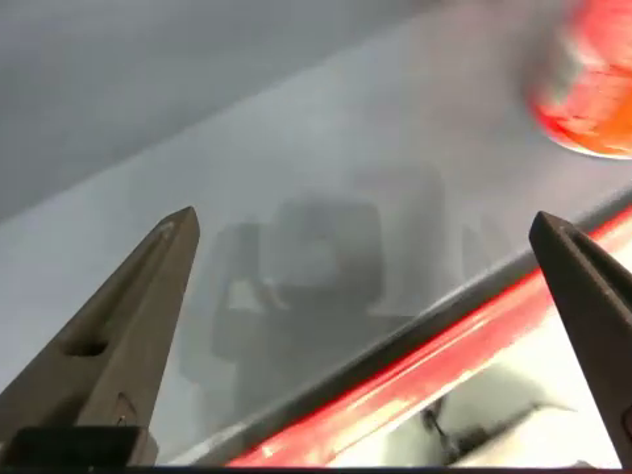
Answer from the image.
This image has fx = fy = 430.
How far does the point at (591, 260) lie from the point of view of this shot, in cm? Approx. 10 cm
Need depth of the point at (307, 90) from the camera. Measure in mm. Approx. 229 mm
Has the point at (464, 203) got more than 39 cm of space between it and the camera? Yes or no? No
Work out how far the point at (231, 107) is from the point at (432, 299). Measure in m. Approx. 0.14 m
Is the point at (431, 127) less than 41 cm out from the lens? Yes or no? Yes
